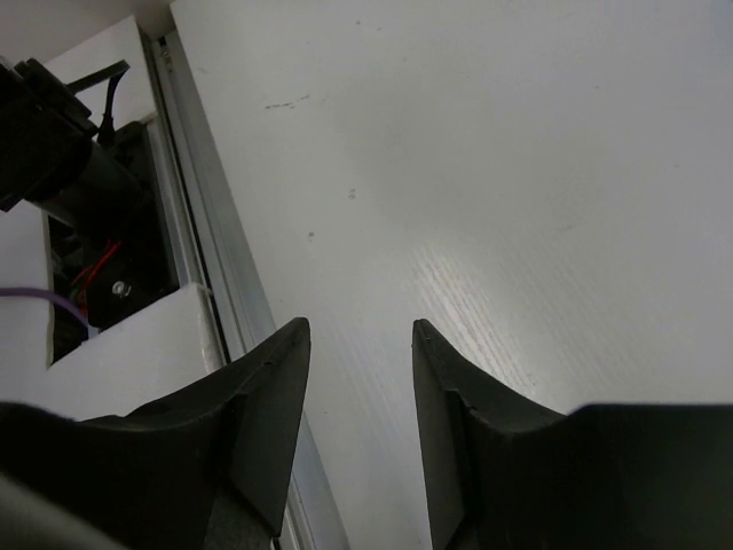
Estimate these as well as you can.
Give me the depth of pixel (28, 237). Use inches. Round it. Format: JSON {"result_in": 15}
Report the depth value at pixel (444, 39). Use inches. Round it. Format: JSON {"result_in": 14}
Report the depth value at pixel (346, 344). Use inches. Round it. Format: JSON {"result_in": 11}
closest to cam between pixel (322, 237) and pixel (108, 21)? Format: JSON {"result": "pixel (322, 237)"}
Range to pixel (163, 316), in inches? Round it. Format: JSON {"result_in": 12}
